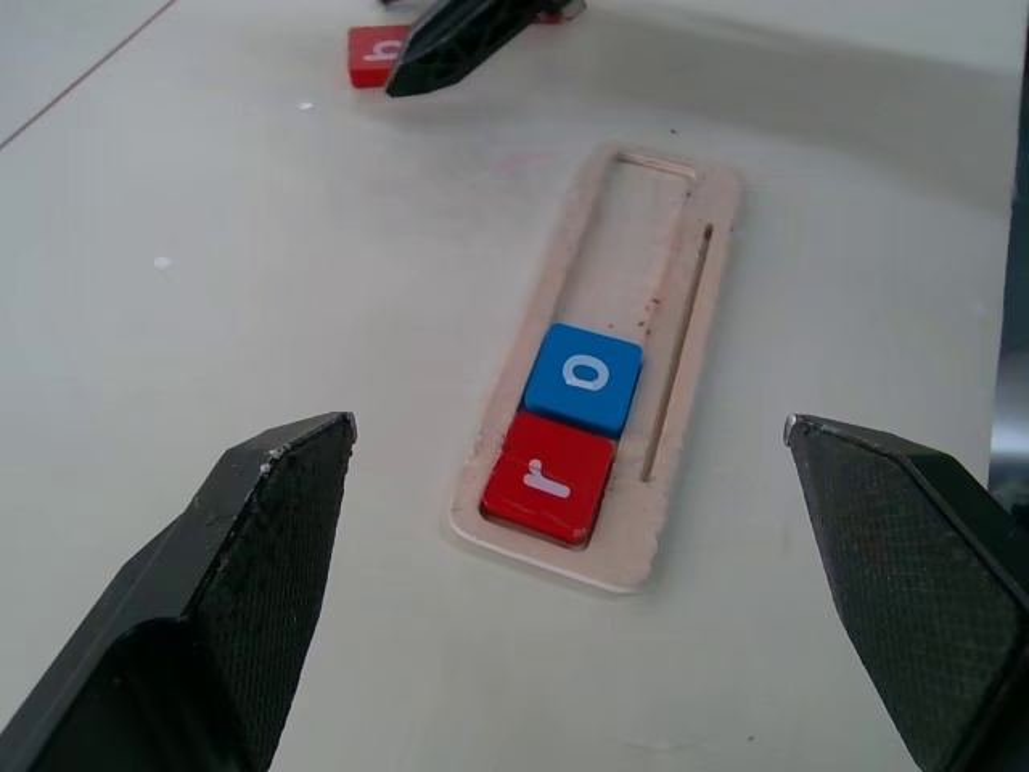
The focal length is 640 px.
Operator: How much jaw opening does the red tile located at column 544, row 489 require?
A: 10.9 cm
B: 5.8 cm
C: 3.1 cm
D: 20.6 cm
Robot: C: 3.1 cm
Operator: Out of the red tile located at column 544, row 489 and the wooden tray located at column 637, row 258, which one is the farther away?
A: the wooden tray
B: the red tile
Robot: A: the wooden tray
Operator: How about the wooden tray located at column 637, row 258, does it exceed 3 cm across?
A: No
B: Yes
Robot: B: Yes
Operator: Based on this photo, what's the distance between the wooden tray located at column 637, row 258 and the red tile located at column 544, row 489?
A: 27.9 cm
B: 19.5 cm
C: 9.5 cm
D: 13.6 cm
Robot: C: 9.5 cm
